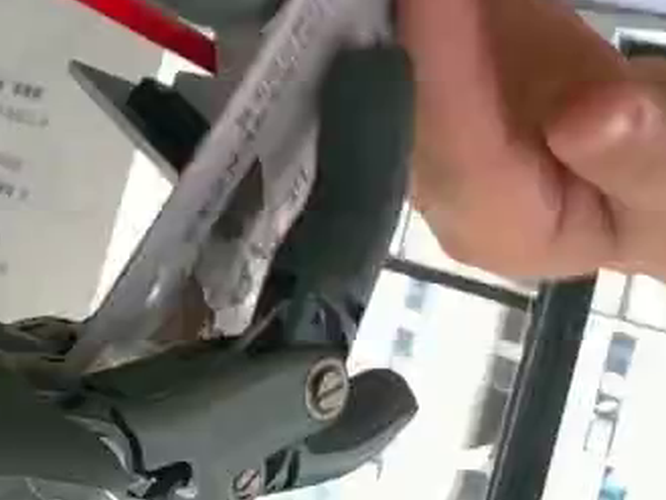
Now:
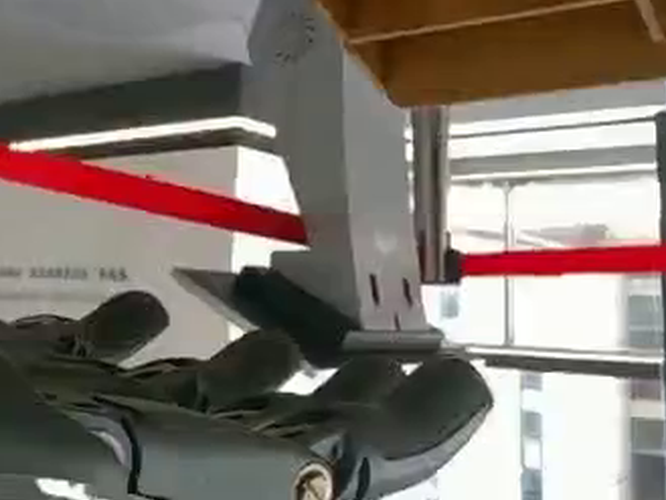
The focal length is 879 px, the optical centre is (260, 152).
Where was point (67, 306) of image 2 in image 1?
out of view
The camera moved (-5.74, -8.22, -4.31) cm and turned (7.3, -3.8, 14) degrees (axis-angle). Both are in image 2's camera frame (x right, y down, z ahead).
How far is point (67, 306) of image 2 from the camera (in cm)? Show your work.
Match in image 1: out of view, so can't triangulate
Depth ≈ 361.0 cm
